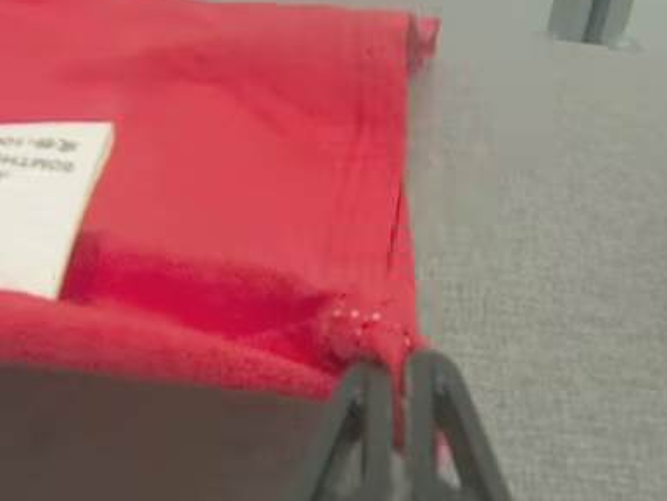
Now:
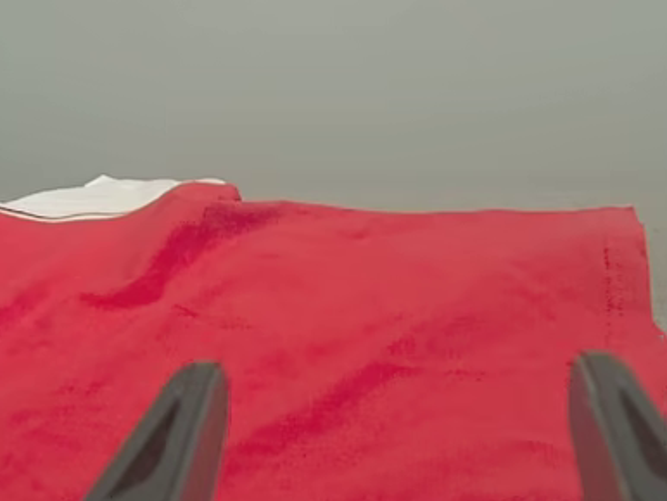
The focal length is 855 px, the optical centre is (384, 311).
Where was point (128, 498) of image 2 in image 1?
on the gripper
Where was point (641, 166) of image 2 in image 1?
out of view
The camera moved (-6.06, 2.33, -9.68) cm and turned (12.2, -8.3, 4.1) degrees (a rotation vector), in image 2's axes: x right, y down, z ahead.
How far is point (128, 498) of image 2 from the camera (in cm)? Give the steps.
Same point in image 1: it moves with the camera, so can't triangulate
Estimated depth ≈ 8.2 cm
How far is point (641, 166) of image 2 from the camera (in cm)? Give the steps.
Same point in image 1: out of view, so can't triangulate
Estimated depth ≈ 79.2 cm
